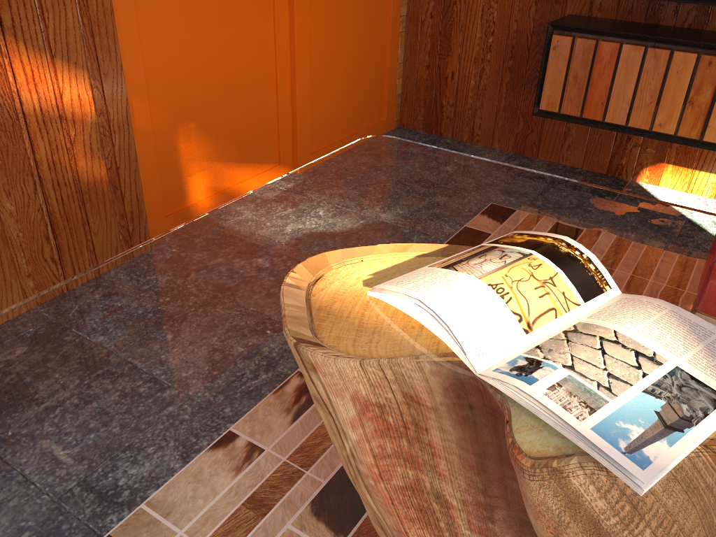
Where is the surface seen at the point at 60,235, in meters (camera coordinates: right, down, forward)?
(-0.91, -0.10, 1.89)

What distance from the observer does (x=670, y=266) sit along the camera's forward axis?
96 centimetres

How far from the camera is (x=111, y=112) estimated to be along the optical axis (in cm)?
191

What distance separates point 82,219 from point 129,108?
1.24 feet

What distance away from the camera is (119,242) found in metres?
2.09

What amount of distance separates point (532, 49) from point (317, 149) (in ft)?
3.69

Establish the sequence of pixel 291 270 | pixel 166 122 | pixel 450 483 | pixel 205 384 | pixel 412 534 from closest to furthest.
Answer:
1. pixel 412 534
2. pixel 450 483
3. pixel 205 384
4. pixel 291 270
5. pixel 166 122

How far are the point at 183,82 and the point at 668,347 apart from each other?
1894mm

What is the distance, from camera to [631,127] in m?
2.57

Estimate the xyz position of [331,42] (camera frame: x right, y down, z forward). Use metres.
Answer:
(-0.12, -1.01, 2.78)

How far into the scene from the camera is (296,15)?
8.22ft

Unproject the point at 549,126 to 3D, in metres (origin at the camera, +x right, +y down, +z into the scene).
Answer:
(0.94, -0.70, 3.05)

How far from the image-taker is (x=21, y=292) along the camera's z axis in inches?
72.5

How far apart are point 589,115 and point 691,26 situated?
53 cm

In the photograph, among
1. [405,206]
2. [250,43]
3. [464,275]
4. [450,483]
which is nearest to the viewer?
[450,483]

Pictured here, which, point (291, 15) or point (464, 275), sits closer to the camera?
point (464, 275)

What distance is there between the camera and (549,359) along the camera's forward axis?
729 millimetres

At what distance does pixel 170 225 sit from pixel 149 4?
764 mm

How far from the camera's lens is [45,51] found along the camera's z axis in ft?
5.51

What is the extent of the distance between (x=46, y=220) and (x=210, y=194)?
731 mm

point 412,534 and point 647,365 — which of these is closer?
point 412,534

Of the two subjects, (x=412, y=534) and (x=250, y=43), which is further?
(x=250, y=43)

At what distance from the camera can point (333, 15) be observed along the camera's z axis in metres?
2.73
